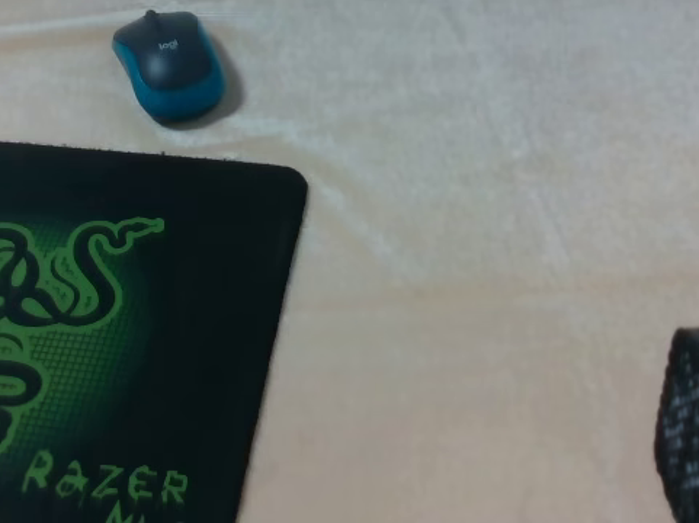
the mouse side-to-side offset from the jaws:
2.9 in left
remaining fingertip advance to the mouse:
15.8 in
